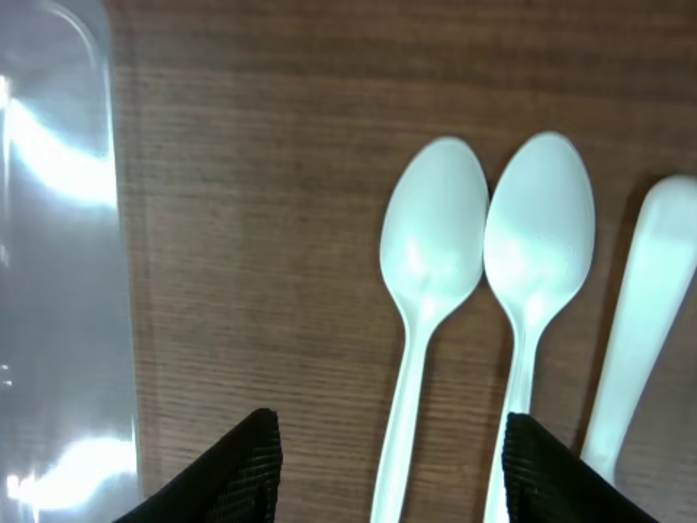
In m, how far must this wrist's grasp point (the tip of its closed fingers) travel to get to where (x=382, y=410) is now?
0.085

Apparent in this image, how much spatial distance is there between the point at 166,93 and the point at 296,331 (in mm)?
98

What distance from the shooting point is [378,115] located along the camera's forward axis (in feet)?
0.530

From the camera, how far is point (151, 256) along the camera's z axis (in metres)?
0.184

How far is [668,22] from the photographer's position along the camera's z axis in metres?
0.141

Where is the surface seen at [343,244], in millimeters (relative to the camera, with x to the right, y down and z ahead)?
(-1, -6, 170)

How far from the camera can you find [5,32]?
7.15 inches

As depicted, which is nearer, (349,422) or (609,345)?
(609,345)

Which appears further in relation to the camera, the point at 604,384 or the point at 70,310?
the point at 70,310

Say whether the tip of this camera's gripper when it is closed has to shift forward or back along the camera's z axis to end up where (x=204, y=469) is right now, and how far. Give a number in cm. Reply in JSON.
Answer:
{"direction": "back", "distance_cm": 2.5}

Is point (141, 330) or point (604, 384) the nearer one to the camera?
point (604, 384)

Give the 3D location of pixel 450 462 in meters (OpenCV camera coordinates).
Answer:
(0.039, 0.076, 0.174)

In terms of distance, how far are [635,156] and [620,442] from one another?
10.1 cm

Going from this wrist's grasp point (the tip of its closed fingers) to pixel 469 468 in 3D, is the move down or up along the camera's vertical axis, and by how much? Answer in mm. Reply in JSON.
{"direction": "down", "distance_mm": 43}

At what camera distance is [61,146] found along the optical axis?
0.184 metres

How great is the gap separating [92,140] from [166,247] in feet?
0.156

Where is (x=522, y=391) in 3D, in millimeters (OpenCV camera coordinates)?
(62, 47, 164)

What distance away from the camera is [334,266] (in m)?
0.172

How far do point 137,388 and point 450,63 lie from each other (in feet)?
0.558

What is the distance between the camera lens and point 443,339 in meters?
0.168

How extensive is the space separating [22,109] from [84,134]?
0.026 meters

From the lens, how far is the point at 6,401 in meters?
0.205

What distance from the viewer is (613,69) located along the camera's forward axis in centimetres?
14.5

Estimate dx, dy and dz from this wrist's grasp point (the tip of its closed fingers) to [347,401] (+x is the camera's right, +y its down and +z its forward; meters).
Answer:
(-0.008, 0.018, 0.084)

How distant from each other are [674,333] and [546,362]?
4.5 cm
